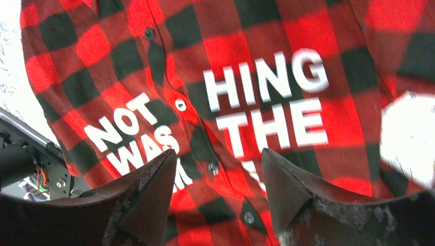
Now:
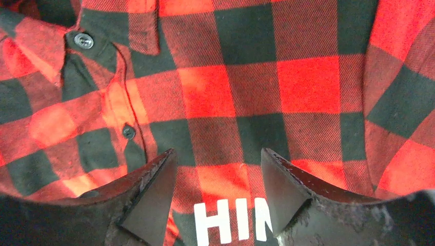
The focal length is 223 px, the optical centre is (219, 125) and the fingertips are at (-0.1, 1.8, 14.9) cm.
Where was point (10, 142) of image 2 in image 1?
[62, 64]
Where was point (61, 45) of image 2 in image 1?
out of view
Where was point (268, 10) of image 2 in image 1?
out of view
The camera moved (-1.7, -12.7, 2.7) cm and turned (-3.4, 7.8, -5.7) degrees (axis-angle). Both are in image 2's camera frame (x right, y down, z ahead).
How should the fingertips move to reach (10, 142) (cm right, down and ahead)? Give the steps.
Same point in image 1: (62, 64)
Lens distortion: small
Without the rotation = (62, 64) rotated by (3.4, -7.8, 5.7) degrees = (16, 22)
Disparity in y = 22 − 142 = -120 px
Pixels from centre = 22 − 125 = -103 px
Depth = (focal length × move down − pixels from centre × move ahead) / disparity = (223 × (-12.7) − (-103) × 2.7) / (-120) = (-2832.1 − (-278.1)) / (-120) = -2554 / (-120) = 21.3 cm
Right of the camera ≈ -20.3 cm
Down from the camera ≈ 1.7 cm
From the fingertips = (right, down, depth) − fingertips = (-20.3, 1.7, 21.3) − (-0.1, 1.8, 14.9) = (-20.2, -0.1, 6.4) cm
Between the fingers? no
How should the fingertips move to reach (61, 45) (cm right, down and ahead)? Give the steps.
Same point in image 1: out of view, so can't triangulate
Estimated depth ≈ 16.9 cm
Right of the camera ≈ -12.2 cm
Down from the camera ≈ -6.2 cm
From the fingertips = (right, down, depth) − fingertips = (-12.2, -6.2, 16.9) − (-0.1, 1.8, 14.9) = (-12.1, -8.0, 2.0) cm
Between the fingers? no
